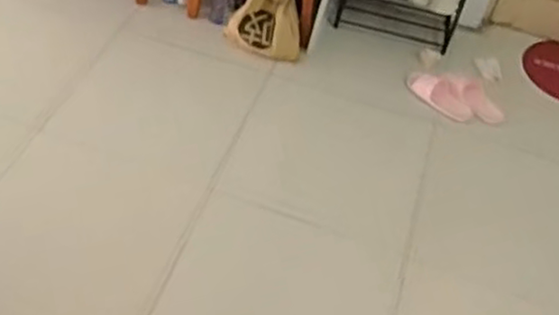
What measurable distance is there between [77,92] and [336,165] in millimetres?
959

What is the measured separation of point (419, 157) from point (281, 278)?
2.595ft

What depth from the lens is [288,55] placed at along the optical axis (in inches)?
105.11

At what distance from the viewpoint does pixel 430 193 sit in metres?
2.46

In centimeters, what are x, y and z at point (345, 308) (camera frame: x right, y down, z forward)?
(17.1, 39.9, 196.0)

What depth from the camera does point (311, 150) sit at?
2617 millimetres

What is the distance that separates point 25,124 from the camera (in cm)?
214.9

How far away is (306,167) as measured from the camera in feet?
8.50

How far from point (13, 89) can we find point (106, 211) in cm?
53.2

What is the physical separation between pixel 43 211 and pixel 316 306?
0.82 m

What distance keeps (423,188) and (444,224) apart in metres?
0.15

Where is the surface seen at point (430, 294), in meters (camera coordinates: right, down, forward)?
(0.441, 0.402, 2.200)

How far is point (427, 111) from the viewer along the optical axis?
8.629 ft

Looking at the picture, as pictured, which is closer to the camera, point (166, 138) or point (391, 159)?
point (166, 138)

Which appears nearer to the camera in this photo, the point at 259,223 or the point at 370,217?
the point at 259,223

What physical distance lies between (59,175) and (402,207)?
44.75 inches

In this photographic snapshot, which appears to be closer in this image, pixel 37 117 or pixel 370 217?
pixel 37 117

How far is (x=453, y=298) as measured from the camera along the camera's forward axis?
7.233 feet

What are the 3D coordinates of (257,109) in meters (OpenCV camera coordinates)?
(-0.086, -0.181, 2.639)

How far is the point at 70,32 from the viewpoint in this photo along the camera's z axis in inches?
99.20

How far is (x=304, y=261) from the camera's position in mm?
2020
